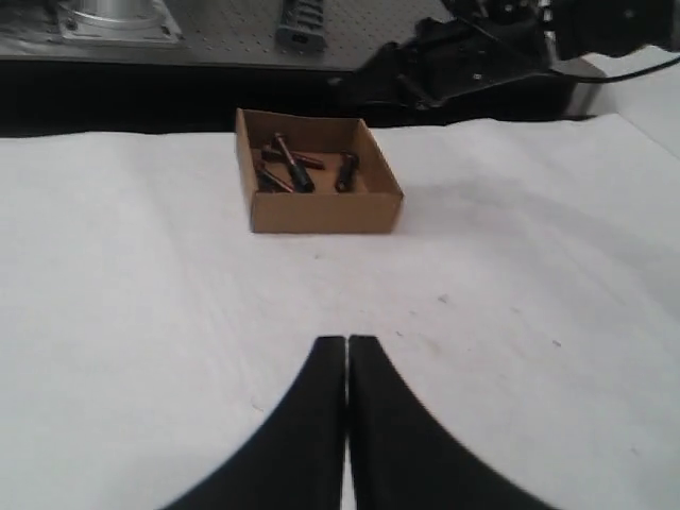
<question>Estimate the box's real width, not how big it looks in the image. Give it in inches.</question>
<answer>Something like 6.1 inches.</answer>
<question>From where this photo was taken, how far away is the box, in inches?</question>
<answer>The depth is 19.9 inches.</answer>
